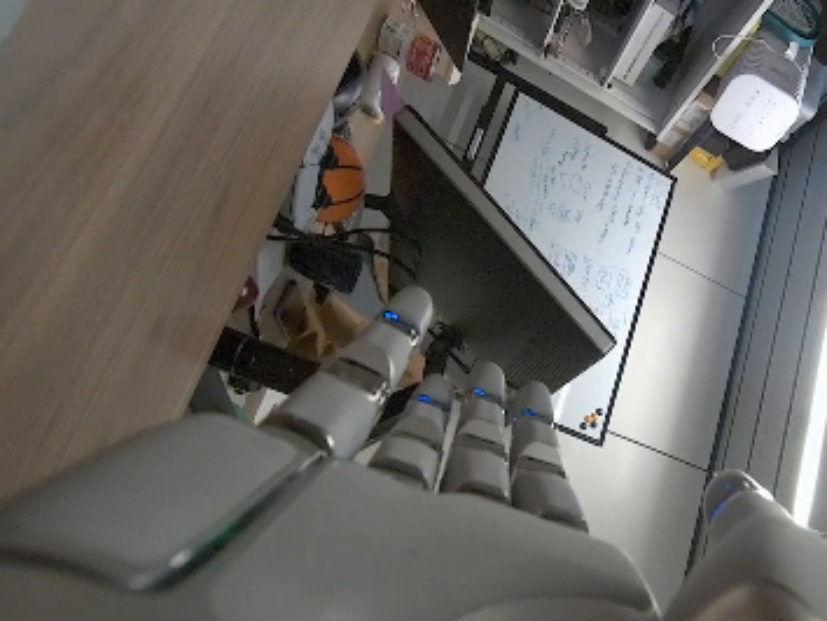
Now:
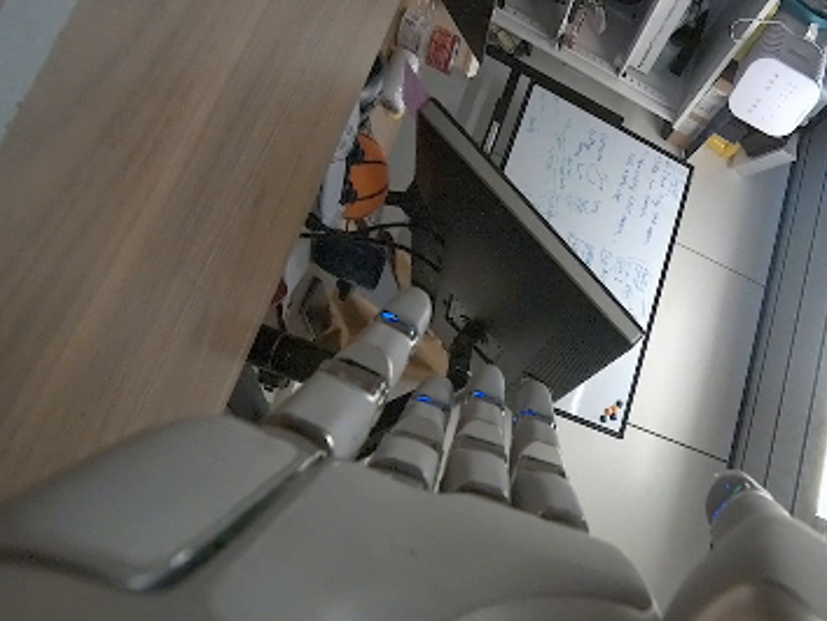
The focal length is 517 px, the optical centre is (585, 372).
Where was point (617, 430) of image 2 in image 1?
[597, 438]
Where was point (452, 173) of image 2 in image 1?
[428, 181]
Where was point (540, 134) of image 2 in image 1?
[525, 142]
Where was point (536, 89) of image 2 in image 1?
[521, 98]
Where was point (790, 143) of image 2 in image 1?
[771, 158]
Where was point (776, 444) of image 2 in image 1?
[755, 454]
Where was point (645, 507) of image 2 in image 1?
[626, 515]
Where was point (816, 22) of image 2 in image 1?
[796, 40]
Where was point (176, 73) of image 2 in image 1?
[129, 81]
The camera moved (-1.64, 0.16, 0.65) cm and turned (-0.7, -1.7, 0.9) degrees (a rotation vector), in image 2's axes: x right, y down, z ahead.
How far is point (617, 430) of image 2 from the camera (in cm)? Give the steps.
Same point in image 1: (597, 438)
Lens distortion: small
With the camera's turn undone = (597, 438) rotated by (0.7, 1.7, -0.9) degrees = (613, 431)
Shift in x = 613 - 617 = -4 px, too small to triangulate
Depth: about 206.7 cm
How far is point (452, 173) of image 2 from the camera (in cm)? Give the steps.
Same point in image 1: (428, 181)
Lens distortion: small, but non-square pixels can throw off triangulation
Depth: about 64.6 cm
